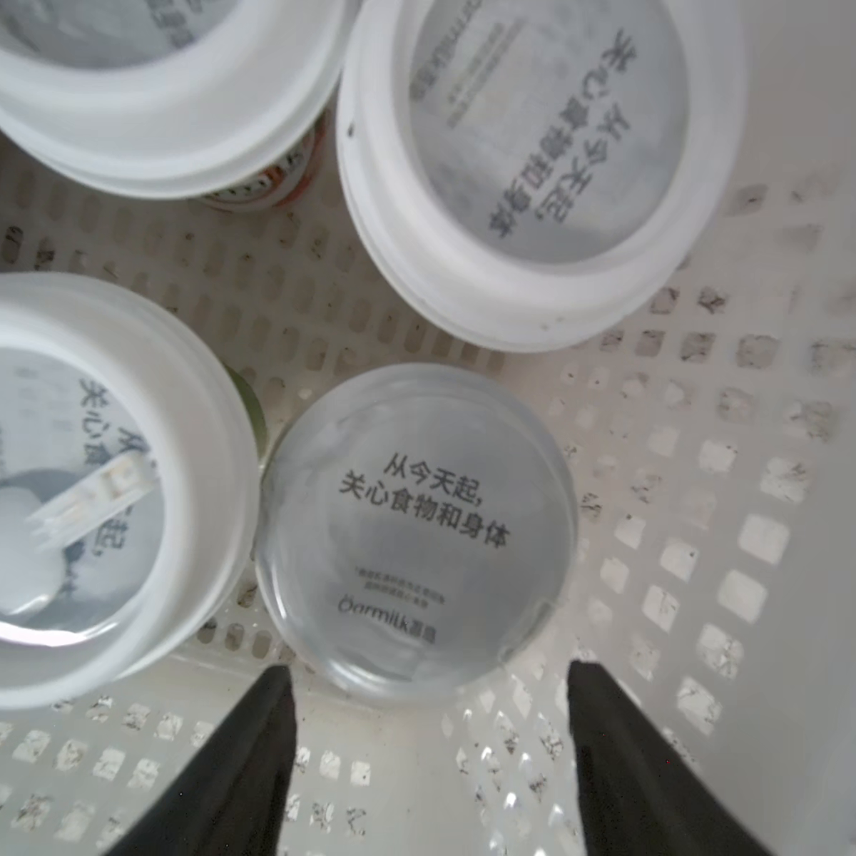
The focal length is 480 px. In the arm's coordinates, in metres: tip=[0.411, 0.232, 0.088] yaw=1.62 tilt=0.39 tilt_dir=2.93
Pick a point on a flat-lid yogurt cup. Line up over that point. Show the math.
Flat-lid yogurt cup: at (418, 533)
Going straight down, the gripper lands at: (418, 664)
Gap right in the image ~ -0.001 m
Gap up in the image ~ 0.028 m
Image right, in the arm's axes = (cos(yaw), sin(yaw)) = (cos(1.62), sin(1.62)) = (-0.049, 0.999)
Image up, in the arm's axes = (-sin(yaw), cos(yaw)) = (-0.999, -0.049)
Move = gap right * image right + gap up * image up = -0.001 * (-0.049, 0.999) + 0.028 * (-0.999, -0.049) = (-0.028, -0.002) m
Target = tip + move = (0.411, 0.232) + (-0.028, -0.002) = (0.383, 0.230) m
Distance to move = sqrt((-0.028)**2 + (-0.002)**2) = 0.028 m
Already lined up (within 0.02 m)? 0.028 >= 0.02, so no
